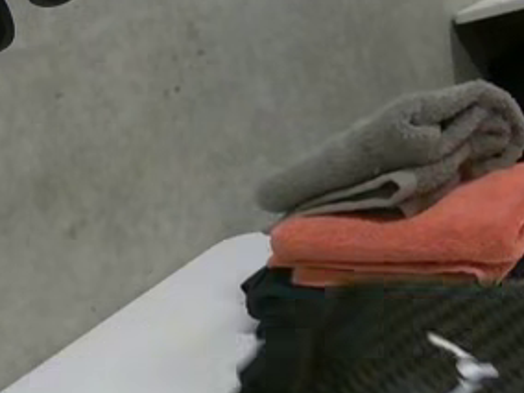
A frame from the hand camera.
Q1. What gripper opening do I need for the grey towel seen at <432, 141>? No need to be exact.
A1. about 3 inches

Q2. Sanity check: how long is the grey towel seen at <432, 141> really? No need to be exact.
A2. about 8 inches

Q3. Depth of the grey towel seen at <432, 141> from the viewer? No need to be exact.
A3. about 22 inches

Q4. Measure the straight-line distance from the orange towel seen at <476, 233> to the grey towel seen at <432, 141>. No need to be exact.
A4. about 3 inches

